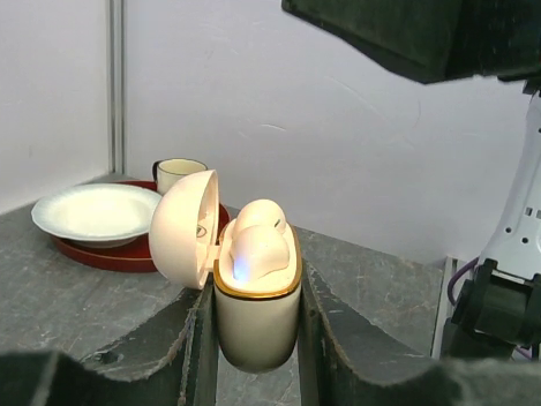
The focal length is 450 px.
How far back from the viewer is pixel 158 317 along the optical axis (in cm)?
9.7

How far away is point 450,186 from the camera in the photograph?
0.768 m

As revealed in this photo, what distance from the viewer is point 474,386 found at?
0.107 feet

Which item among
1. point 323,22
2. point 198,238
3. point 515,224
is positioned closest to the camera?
point 198,238

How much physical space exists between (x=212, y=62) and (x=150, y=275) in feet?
1.440

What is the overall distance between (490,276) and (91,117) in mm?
805

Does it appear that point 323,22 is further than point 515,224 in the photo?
No

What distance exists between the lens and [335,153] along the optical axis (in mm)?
825

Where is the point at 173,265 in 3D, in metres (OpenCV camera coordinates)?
(-0.023, 0.015, 0.108)

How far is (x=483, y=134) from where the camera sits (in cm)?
72.7

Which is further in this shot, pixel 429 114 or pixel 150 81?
pixel 150 81

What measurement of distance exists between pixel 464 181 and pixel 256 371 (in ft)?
2.378

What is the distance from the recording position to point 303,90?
32.09 inches

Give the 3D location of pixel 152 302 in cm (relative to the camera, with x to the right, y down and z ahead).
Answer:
(-15.5, 13.1, 58.8)

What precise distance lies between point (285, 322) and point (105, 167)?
987mm

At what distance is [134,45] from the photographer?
92.4 cm

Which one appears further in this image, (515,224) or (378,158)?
(378,158)

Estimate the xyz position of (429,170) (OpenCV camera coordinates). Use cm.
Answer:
(27.1, -5.6, 77.3)

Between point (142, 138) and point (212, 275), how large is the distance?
917 millimetres

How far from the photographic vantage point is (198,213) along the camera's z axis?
0.112 meters

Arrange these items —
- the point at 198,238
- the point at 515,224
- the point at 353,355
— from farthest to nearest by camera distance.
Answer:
the point at 515,224, the point at 198,238, the point at 353,355

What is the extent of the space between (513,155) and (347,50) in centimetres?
31.8

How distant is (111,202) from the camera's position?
0.778 meters
